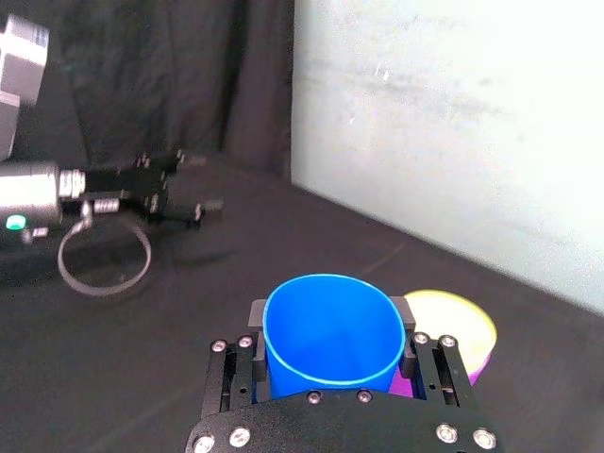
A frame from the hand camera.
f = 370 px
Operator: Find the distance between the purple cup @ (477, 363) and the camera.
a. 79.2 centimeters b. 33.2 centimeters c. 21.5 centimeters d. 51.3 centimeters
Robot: c. 21.5 centimeters
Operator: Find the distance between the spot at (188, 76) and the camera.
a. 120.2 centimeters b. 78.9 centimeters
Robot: b. 78.9 centimeters
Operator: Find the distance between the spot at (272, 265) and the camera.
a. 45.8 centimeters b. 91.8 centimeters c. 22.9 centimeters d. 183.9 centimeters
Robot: a. 45.8 centimeters
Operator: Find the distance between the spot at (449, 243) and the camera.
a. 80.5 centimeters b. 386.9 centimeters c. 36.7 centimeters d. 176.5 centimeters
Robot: a. 80.5 centimeters
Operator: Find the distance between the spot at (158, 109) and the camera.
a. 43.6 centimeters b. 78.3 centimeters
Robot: b. 78.3 centimeters
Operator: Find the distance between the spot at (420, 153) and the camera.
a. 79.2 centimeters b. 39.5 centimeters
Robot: a. 79.2 centimeters
